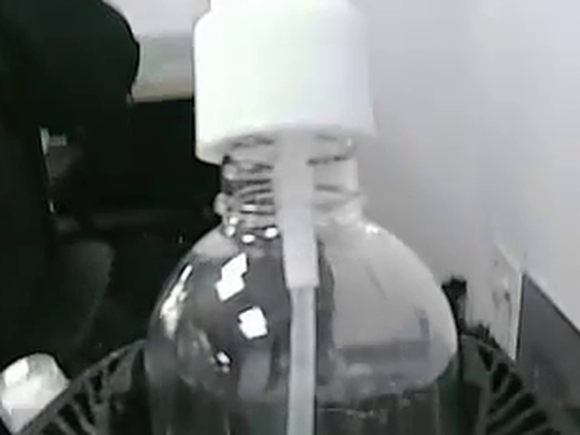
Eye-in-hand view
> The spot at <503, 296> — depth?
147.1 centimeters
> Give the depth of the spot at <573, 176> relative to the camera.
113.0 centimeters
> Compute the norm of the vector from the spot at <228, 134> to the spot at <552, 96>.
110.5 centimeters
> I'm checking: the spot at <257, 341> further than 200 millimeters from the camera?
No
